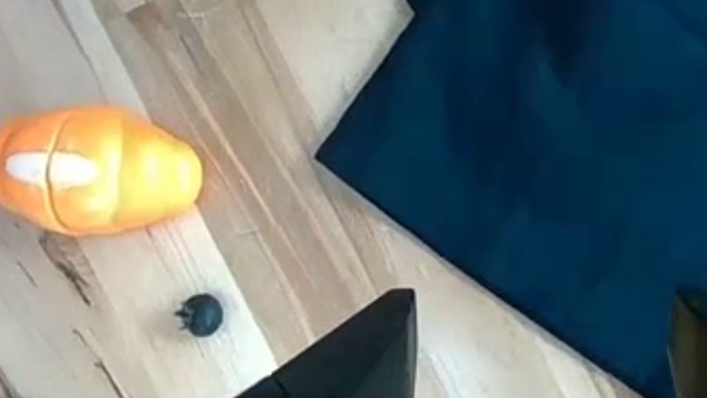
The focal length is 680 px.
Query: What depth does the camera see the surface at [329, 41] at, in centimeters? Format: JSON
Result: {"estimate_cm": 25.9}
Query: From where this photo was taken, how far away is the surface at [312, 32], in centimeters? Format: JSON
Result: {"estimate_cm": 26.0}
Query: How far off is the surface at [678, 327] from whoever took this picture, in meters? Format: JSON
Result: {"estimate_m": 0.093}
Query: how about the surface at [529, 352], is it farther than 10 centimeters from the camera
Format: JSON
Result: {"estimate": true}
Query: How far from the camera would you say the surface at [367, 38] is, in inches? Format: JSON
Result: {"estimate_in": 10.1}
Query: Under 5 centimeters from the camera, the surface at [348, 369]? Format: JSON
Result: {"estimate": false}
